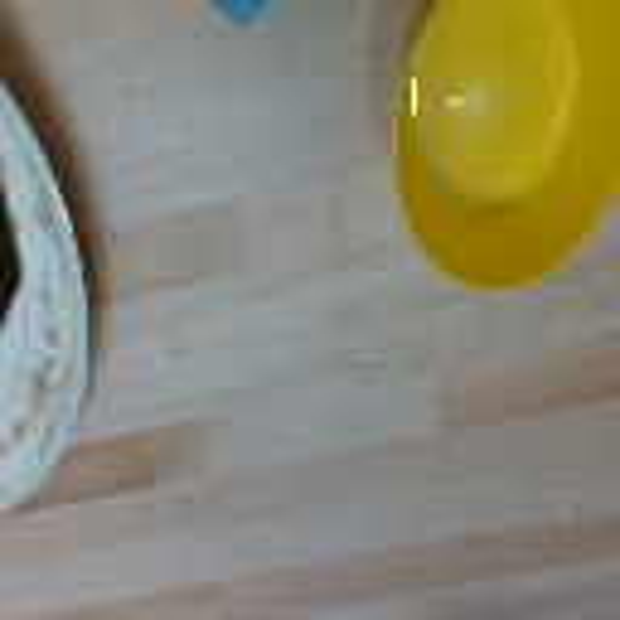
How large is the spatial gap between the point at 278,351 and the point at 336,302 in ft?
0.144

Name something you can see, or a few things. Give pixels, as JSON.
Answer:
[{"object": "cup", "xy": [239, 12]}]

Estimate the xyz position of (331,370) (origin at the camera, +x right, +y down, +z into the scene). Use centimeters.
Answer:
(1.3, 2.9, 37.7)

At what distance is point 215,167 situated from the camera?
329 mm

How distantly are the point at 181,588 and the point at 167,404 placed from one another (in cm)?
12.3

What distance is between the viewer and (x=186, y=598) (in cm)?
44.7

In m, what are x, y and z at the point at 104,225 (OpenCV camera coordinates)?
(-0.117, -0.035, 0.340)

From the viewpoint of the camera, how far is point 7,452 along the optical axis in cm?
37.6

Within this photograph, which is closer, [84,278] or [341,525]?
[84,278]

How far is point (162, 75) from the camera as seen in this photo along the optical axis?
1.019ft

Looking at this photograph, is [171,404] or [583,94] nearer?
[583,94]

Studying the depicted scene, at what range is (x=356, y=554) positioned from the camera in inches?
17.05

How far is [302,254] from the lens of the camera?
13.72 inches

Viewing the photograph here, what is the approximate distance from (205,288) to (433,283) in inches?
5.33

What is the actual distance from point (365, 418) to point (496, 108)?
0.538 feet

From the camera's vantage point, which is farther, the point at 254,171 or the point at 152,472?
the point at 152,472

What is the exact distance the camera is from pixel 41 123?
1.047 ft

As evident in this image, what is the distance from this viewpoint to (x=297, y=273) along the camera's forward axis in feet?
1.159
